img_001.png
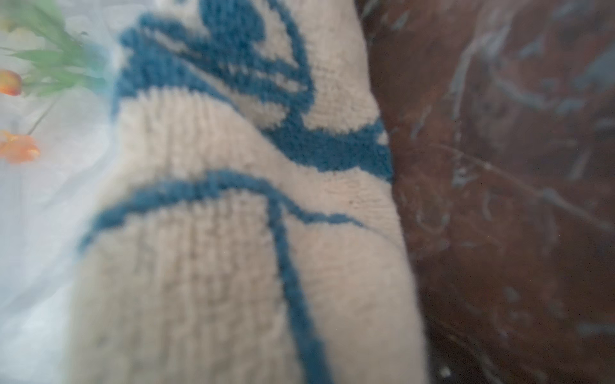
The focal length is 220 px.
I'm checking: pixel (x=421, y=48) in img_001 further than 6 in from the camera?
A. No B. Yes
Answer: A. No
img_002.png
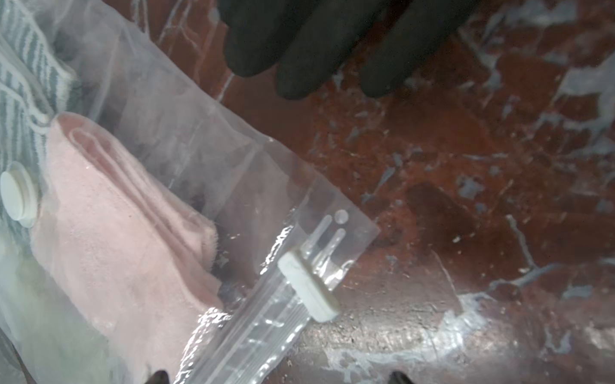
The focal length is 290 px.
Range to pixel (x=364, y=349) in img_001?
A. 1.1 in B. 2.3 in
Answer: B. 2.3 in
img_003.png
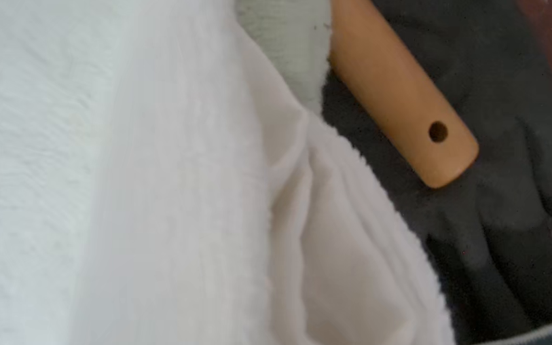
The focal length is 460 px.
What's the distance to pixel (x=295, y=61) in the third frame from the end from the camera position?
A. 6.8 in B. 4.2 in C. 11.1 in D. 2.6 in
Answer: D. 2.6 in
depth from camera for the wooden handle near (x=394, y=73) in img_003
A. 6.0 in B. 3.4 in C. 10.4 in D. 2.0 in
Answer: A. 6.0 in
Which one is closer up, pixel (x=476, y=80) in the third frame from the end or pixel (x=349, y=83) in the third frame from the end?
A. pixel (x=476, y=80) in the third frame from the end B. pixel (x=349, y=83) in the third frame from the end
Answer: A. pixel (x=476, y=80) in the third frame from the end
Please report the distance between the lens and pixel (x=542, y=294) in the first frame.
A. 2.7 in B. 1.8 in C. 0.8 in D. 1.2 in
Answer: B. 1.8 in
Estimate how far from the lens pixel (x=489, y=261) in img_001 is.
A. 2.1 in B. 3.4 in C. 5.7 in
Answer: A. 2.1 in
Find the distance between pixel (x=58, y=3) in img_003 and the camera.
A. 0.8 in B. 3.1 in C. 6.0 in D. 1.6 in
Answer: B. 3.1 in
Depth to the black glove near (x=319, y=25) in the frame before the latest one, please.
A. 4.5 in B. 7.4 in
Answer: A. 4.5 in
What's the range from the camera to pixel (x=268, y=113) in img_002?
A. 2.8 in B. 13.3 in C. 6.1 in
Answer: C. 6.1 in
